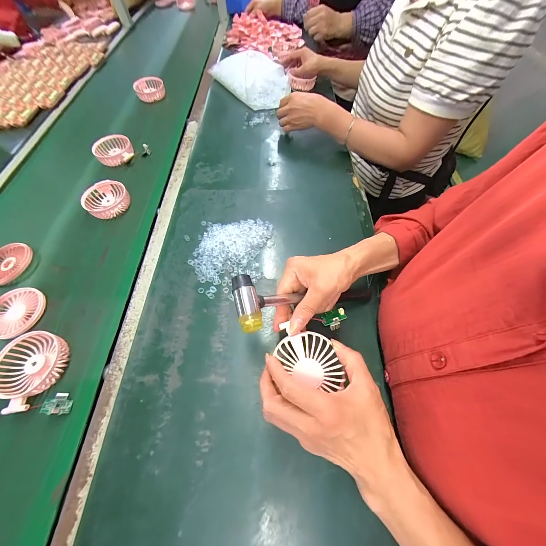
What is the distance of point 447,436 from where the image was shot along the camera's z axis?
208mm

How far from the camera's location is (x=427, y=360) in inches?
9.34

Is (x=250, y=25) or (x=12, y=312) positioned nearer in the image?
(x=12, y=312)

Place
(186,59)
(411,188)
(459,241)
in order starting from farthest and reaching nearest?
(186,59) > (411,188) > (459,241)

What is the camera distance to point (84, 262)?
438mm

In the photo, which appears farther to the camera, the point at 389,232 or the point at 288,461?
the point at 389,232

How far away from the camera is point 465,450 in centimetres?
19.5

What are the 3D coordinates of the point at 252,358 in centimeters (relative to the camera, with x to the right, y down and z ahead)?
(-3.1, 12.7, 34.4)

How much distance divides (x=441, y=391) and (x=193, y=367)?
302 mm

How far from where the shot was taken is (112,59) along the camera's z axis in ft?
2.944

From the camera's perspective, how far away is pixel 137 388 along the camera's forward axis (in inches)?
12.78

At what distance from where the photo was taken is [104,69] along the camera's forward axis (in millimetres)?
882

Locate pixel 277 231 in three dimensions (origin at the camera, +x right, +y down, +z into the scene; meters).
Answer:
(0.009, -0.083, 0.458)

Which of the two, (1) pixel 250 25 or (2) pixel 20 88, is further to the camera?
(1) pixel 250 25

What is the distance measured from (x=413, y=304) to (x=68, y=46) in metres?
1.405

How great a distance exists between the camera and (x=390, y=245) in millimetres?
318

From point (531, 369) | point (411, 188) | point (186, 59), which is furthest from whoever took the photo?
point (186, 59)

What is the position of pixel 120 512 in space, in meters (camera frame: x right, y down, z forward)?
(-0.175, 0.276, 0.265)

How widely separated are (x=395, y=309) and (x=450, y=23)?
48.3 centimetres

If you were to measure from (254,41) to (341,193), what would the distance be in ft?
2.598

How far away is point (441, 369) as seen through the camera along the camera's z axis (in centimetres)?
22.1

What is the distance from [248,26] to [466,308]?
1.214 meters

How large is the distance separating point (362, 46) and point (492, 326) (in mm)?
1025
